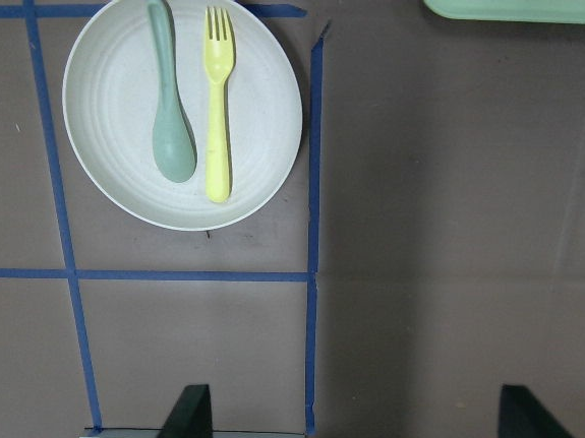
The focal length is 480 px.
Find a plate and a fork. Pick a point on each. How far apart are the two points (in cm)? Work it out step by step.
Plate: at (112, 68), depth ≈ 40.8 cm
Fork: at (218, 29), depth ≈ 39.4 cm
Offset in the image plane ≈ 9.8 cm
Depth offset = 40.8 - 39.4 = 1.4 cm
Total distance = sqrt(offset in the image plane^2 + depth offset^2) = sqrt(9.8^2 + 1.4^2) = 9.9 cm
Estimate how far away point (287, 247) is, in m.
0.468
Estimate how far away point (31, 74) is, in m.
0.421
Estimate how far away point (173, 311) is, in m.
0.492
